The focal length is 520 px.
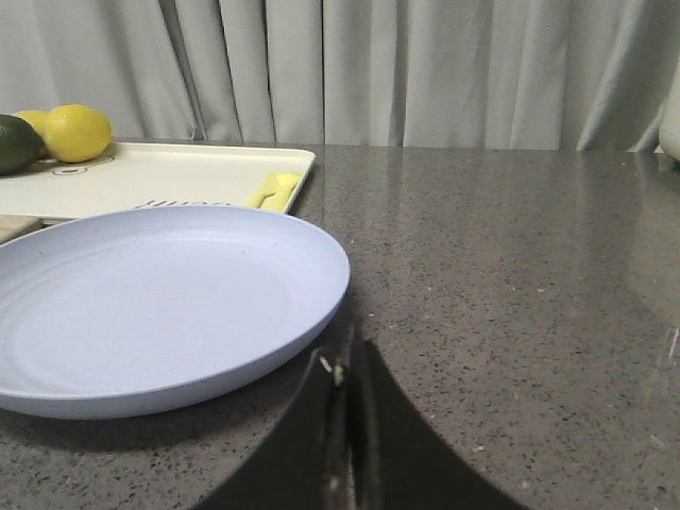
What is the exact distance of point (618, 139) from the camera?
28.24 inches

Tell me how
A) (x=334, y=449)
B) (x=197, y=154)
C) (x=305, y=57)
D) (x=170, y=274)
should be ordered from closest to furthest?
(x=334, y=449) → (x=170, y=274) → (x=197, y=154) → (x=305, y=57)

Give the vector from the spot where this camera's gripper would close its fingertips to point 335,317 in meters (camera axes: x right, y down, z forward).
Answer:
(-0.004, 0.013, 0.202)

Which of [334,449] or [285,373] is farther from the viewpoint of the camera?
[285,373]

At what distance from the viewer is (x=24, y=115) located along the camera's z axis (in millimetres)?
607

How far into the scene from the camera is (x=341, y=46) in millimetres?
707

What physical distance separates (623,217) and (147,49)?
627mm

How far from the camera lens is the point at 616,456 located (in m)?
0.218

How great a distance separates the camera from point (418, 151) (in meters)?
0.708

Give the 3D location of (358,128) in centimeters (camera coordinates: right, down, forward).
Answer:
(3.2, -16.7, 76.0)

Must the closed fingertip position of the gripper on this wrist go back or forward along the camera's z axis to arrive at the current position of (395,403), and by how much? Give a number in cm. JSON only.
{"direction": "back", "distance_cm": 2.9}

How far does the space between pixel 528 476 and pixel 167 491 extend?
0.462 feet

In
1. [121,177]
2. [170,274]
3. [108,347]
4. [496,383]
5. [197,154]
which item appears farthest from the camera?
[197,154]

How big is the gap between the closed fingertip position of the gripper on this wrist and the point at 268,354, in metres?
0.118

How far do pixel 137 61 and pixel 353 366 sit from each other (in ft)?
2.481

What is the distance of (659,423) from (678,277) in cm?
17.1

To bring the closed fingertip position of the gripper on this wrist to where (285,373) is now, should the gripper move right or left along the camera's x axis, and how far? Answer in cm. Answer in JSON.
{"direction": "left", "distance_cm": 2.9}

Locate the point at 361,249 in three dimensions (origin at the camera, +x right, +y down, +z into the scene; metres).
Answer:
(0.020, 0.005, 0.411)

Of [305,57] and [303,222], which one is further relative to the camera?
[305,57]

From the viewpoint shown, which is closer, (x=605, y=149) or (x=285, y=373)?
(x=285, y=373)

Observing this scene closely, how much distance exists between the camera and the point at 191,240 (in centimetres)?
39.7

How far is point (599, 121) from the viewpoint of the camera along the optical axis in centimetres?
69.6

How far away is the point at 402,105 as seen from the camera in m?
0.737

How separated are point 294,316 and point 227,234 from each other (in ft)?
0.390

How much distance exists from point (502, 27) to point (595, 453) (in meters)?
0.584

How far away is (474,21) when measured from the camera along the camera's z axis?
26.35 inches

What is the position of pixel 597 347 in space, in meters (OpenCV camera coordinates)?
(0.143, 0.058, 0.288)
